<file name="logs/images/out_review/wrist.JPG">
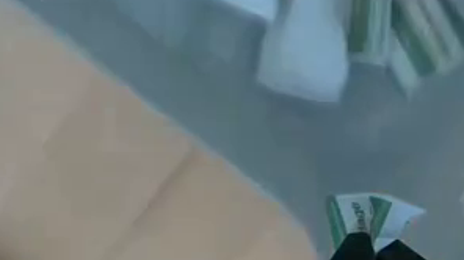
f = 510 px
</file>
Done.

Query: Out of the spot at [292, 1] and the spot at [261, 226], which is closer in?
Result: The spot at [292, 1].
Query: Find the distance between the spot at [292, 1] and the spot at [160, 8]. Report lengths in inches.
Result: About 2.0in.
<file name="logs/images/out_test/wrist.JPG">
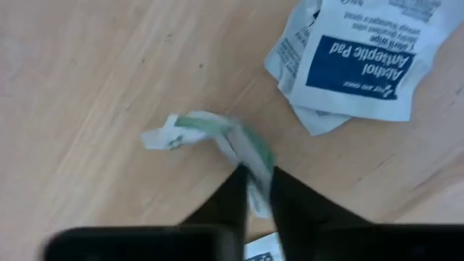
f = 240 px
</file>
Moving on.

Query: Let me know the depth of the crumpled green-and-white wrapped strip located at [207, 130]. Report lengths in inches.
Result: About 3.8in.
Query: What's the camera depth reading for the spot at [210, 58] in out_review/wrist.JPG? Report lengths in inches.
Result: About 7.9in.
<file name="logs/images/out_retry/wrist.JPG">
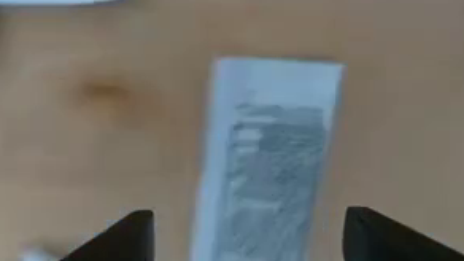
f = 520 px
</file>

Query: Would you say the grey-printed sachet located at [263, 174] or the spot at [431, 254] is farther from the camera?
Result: The grey-printed sachet located at [263, 174].
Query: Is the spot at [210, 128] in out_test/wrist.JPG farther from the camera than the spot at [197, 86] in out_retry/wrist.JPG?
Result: No.
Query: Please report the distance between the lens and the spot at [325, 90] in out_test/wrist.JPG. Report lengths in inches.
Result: About 3.5in.
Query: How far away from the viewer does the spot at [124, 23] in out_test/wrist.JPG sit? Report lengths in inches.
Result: About 3.3in.
